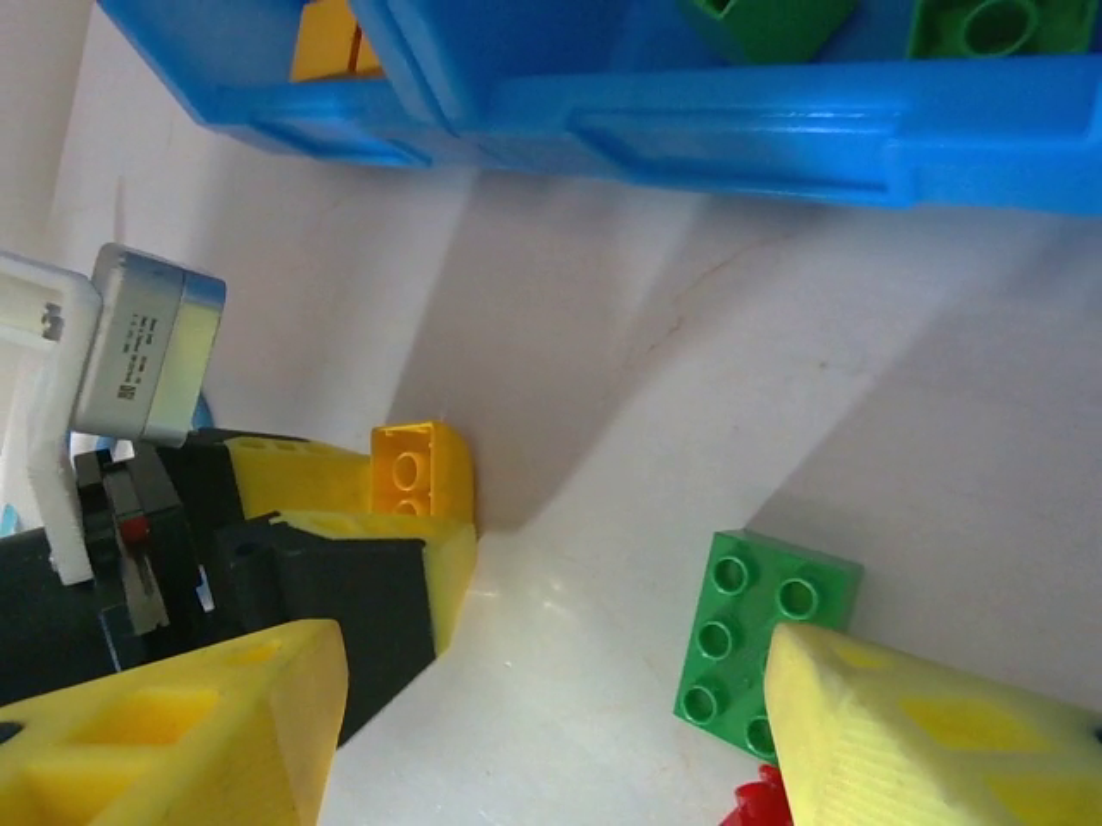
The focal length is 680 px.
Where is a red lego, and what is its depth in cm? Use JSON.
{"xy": [760, 801], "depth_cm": 14.6}
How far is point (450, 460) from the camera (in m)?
0.230
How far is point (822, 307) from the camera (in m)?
0.175
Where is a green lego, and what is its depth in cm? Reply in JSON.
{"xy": [763, 580], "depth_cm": 15.7}
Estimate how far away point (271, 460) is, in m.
0.230
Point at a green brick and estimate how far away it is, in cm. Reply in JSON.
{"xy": [942, 24], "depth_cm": 14.2}
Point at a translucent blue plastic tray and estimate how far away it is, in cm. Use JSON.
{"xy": [563, 86], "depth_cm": 16.0}
